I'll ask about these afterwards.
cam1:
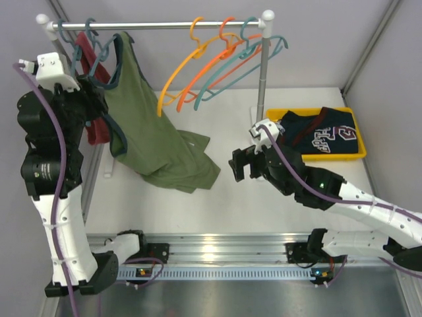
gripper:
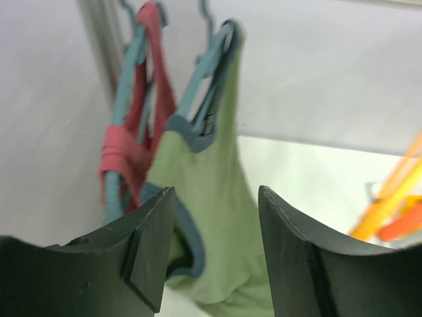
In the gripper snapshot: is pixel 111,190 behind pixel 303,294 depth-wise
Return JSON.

{"estimate": true}

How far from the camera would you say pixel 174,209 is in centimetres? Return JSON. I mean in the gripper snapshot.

{"estimate_cm": 14}

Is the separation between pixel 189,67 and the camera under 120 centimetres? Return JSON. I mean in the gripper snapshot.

{"estimate": true}

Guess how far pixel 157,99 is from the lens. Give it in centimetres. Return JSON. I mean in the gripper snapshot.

{"estimate_cm": 35}

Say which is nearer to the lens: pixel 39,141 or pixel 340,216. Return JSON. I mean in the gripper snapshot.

{"estimate": "pixel 39,141"}

